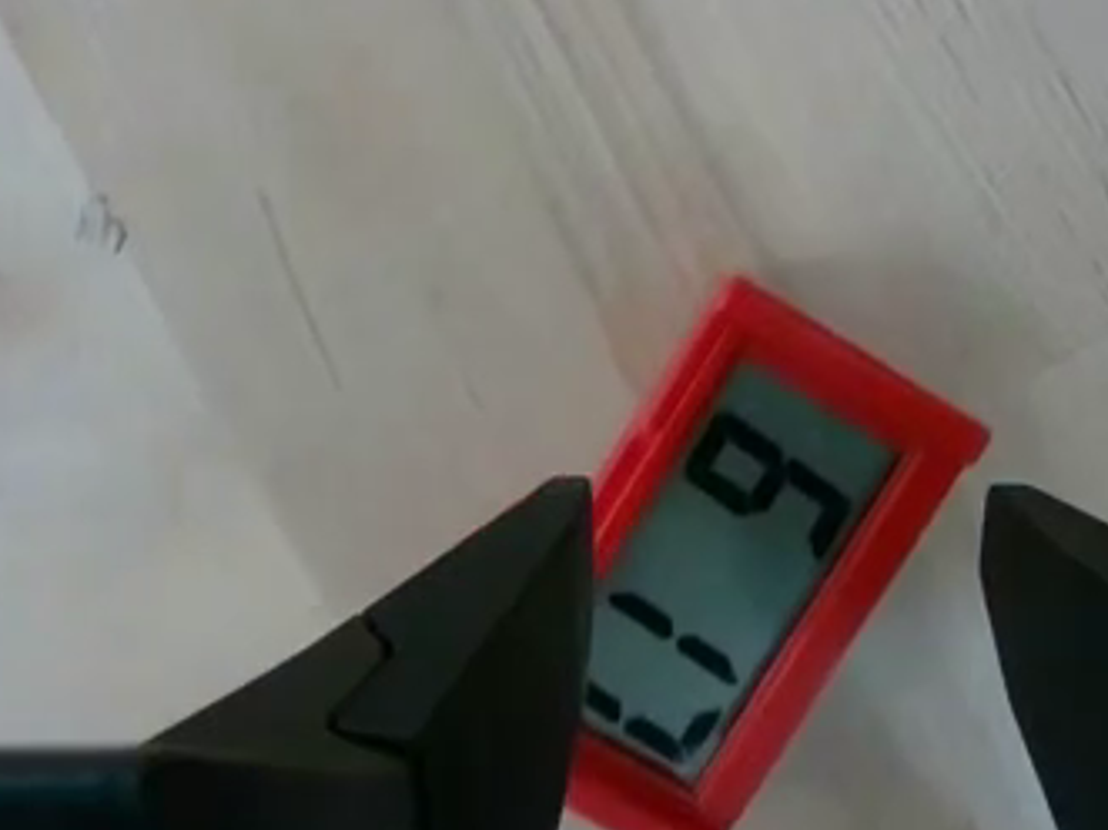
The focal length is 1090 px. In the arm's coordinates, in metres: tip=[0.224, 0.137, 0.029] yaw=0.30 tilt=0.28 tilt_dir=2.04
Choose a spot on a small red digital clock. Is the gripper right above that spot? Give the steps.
Small red digital clock: pixel (784, 463)
Going straight down, the gripper lands at: (799, 505)
Gap right in the picture ≈ -0.003 m
Gap up in the picture ≈ 0.005 m
Picture right, in the arm's axes = (cos(yaw), sin(yaw)) = (cos(0.30), sin(0.30)) = (0.955, 0.296)
Picture up, in the arm's axes = (-sin(yaw), cos(yaw)) = (-0.296, 0.955)
Move = gap right × picture right + gap up × picture up = -0.003 × (0.955, 0.296) + 0.005 × (-0.296, 0.955) = (-0.004, 0.004) m
Goal = tip + move = (0.224, 0.137) + (-0.004, 0.004) = (0.220, 0.141) m
Length of the move = √((-0.004)² + 0.004²) = 0.006 m
Lined up (within 0.02 m)? 0.006 < 0.02, so yes
